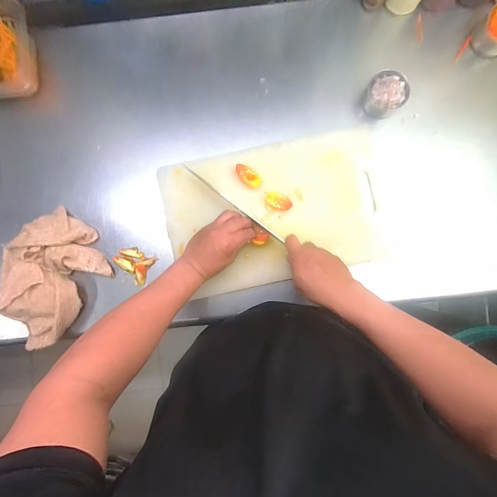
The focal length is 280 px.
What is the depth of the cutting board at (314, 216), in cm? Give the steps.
Edge pixels: (167, 233), (372, 190)
Actual size ≈ 38.8 cm
Size in the image = sqrt((372 - 167)^2 + (233 - 190)^2) = 209 px
Depth = focal length * actual size / size in the image = 280 * 38.8 / 209 = 52.0 cm
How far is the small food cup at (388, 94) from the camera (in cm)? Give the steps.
Edge pixels: (384, 70), (384, 117)
Actual size ≈ 8.5 cm
Size in the image = 117 - 70 = 47 px
Depth = focal length * actual size / size in the image = 280 * 8.5 / 47 = 50.6 cm
